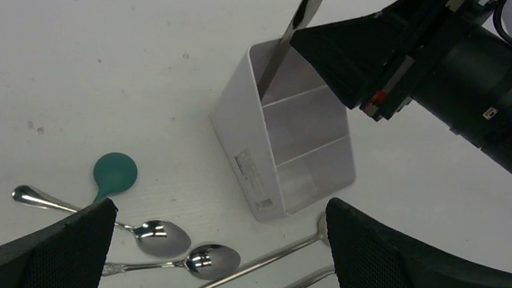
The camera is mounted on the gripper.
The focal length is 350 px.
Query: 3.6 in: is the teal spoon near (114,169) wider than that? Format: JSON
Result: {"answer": false}
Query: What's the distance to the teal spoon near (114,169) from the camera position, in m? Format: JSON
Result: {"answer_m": 0.350}
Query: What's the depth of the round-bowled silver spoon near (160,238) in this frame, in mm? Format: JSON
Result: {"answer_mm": 342}
